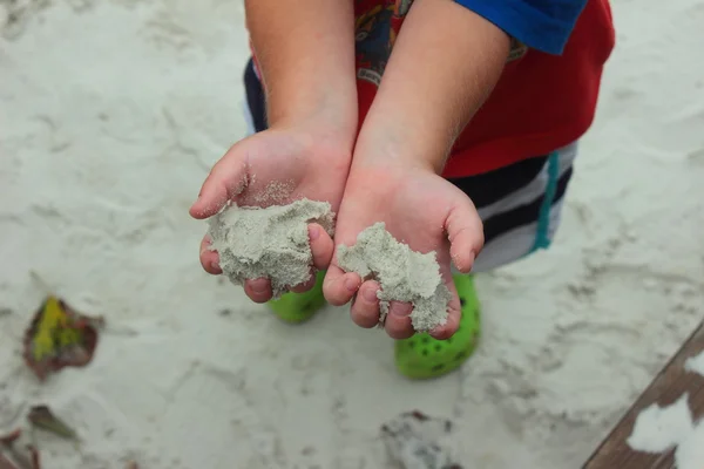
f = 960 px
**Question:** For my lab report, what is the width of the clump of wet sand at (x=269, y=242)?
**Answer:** 6.0 cm.

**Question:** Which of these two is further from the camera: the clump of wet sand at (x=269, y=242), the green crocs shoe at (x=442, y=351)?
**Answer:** The green crocs shoe.

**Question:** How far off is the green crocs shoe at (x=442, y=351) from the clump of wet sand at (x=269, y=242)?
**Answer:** 24.9 cm.

